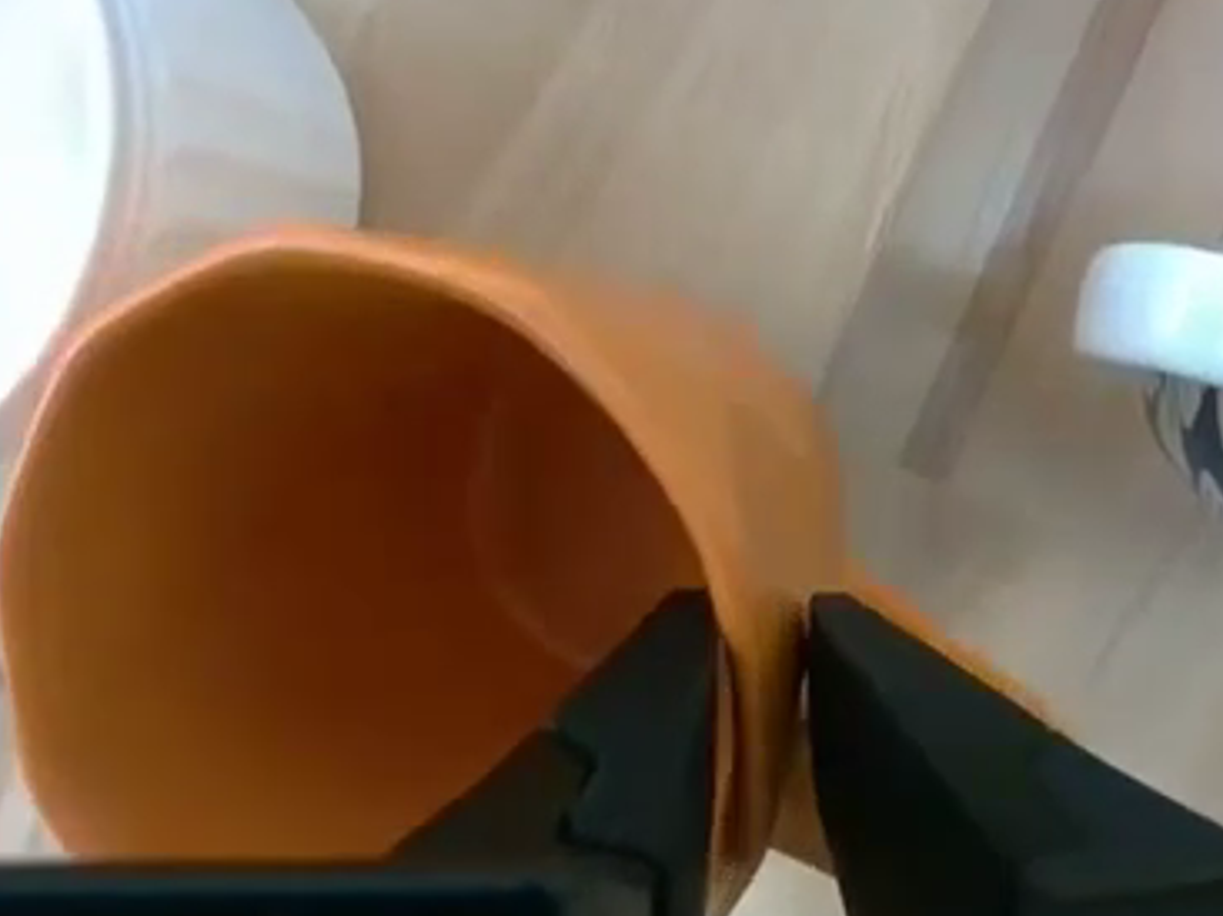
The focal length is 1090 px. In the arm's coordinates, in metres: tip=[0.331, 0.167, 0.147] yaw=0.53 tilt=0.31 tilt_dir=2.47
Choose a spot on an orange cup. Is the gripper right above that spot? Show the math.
Orange cup: at (352, 573)
Spot straight below the gripper: (760, 636)
Error right in the picture ≈ -0.063 m
Error up in the picture ≈ -0.003 m
Picture right, in the arm's axes = (cos(yaw), sin(yaw)) = (cos(0.53), sin(0.53)) = (0.863, 0.506)
Picture up, in the arm's axes = (-sin(yaw), cos(yaw)) = (-0.506, 0.863)
Move = error right * picture right + error up * picture up = -0.063 * (0.863, 0.506) + (-0.003) * (-0.506, 0.863) = (-0.053, -0.034) m
New position = tip + move = (0.331, 0.167) + (-0.053, -0.034) = (0.278, 0.133) m
Length of the move = sqrt((-0.053)^2 + (-0.034)^2) = 0.063 m
Lined up (within 0.02 m)? 0.063 >= 0.02, so no
